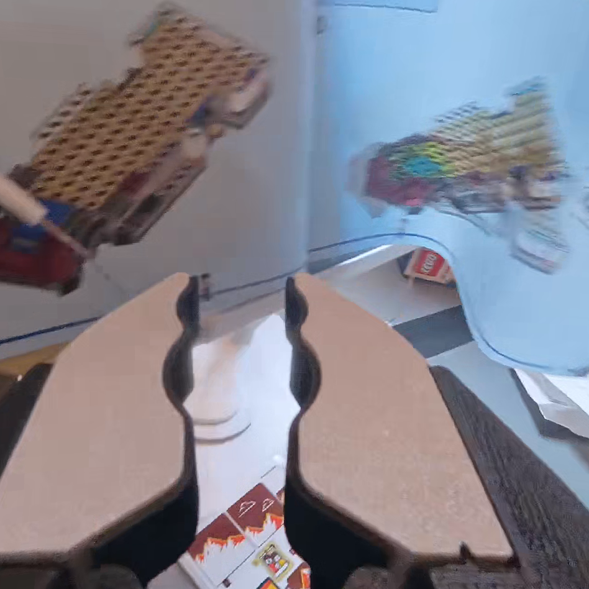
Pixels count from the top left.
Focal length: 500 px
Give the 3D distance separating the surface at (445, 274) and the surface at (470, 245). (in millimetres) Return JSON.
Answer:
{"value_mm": 402}
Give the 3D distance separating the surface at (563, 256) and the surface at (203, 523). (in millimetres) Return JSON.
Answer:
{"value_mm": 233}
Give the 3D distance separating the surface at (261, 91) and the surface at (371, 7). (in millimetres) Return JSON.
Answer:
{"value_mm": 55}
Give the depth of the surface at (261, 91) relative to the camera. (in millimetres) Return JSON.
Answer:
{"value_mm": 174}
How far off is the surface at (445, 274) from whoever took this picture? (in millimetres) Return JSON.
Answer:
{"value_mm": 598}
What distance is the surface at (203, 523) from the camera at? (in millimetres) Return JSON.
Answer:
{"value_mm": 286}
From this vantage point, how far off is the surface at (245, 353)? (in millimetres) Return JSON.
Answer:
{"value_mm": 411}
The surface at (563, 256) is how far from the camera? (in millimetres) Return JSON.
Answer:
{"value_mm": 175}
